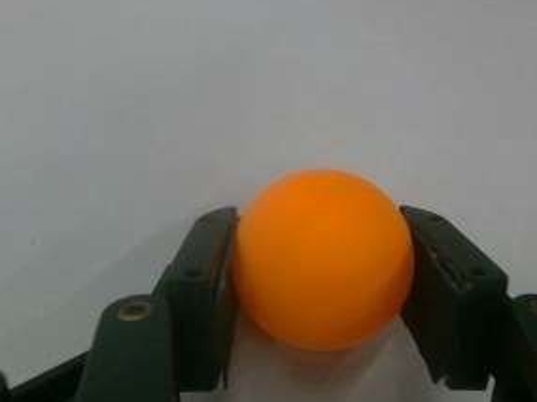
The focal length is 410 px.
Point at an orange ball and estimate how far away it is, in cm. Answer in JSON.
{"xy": [324, 257], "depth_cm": 6.6}
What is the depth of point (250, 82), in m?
0.14
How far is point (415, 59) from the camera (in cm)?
15.9
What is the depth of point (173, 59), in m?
0.14
